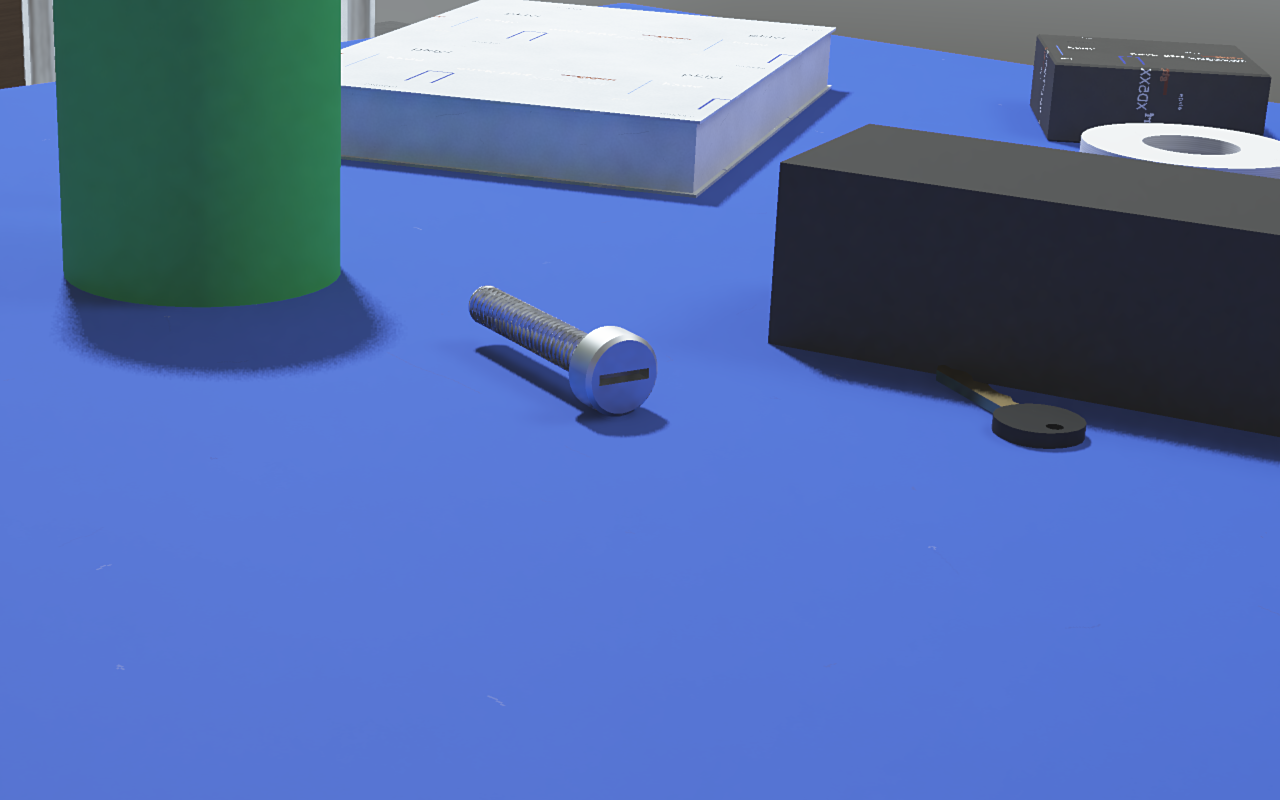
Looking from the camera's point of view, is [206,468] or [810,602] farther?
[206,468]

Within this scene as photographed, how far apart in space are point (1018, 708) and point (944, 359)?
17.9 cm

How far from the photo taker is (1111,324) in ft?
1.636

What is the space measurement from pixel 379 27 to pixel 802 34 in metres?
6.142

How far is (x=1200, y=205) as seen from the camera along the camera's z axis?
19.72 inches

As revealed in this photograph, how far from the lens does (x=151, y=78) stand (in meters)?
0.528

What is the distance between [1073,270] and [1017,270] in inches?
0.53

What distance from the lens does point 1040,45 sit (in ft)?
2.777

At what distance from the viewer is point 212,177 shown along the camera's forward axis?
0.537m

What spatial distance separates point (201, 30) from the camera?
0.525 meters

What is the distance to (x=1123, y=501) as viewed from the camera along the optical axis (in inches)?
17.49

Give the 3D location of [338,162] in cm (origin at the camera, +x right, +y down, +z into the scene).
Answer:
(-8.0, -6.3, 57.0)

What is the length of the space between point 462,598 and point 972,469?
0.423 ft

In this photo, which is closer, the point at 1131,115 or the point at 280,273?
the point at 280,273

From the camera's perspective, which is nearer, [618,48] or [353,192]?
[353,192]

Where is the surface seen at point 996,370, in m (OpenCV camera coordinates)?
(0.085, -0.007, 0.514)

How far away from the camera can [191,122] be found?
1.744ft
